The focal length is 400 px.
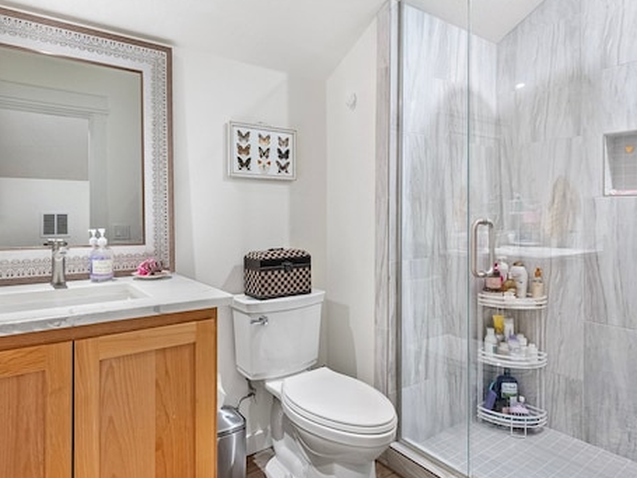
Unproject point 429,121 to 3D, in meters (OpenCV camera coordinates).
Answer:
(0.52, -0.57, 2.00)

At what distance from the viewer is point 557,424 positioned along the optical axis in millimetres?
2184

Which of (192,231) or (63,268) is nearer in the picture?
(63,268)

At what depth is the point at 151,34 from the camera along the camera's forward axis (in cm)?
166

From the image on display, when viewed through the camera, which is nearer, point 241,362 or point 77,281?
point 77,281

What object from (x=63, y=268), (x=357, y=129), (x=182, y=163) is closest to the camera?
(x=63, y=268)

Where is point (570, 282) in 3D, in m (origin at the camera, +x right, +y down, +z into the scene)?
(1.21, 0.21, 2.16)

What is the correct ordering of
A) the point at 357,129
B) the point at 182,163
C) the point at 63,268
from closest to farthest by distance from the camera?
the point at 63,268 → the point at 182,163 → the point at 357,129

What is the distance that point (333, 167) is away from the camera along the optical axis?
2.27m

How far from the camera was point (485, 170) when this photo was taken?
2078mm

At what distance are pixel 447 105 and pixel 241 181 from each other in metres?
1.05

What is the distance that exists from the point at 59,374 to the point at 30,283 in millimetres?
605

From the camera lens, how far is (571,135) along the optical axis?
6.89ft

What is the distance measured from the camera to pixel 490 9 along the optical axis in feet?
6.57

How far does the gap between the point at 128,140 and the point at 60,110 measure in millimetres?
279

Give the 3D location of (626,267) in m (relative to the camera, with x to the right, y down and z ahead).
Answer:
(1.36, 0.12, 2.01)

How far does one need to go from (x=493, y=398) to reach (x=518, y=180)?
3.63ft

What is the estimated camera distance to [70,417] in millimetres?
1040

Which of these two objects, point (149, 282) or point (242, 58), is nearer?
point (149, 282)

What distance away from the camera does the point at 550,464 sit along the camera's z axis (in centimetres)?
195

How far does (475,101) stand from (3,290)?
85.4 inches

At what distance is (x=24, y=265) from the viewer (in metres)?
1.41

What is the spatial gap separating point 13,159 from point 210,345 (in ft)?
3.38
